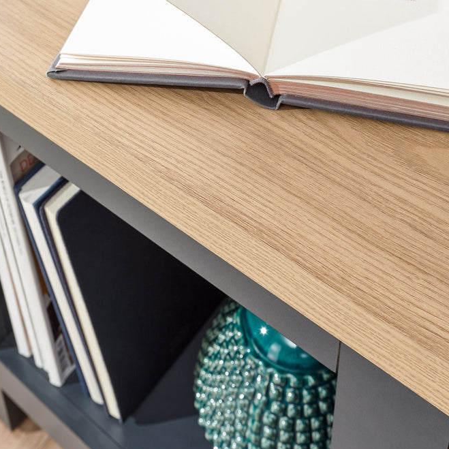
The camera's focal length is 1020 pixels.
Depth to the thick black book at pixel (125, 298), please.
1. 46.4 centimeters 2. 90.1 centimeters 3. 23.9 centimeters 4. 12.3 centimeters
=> 2.
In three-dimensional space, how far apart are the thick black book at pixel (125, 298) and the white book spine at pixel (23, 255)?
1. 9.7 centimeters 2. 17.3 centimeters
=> 1.
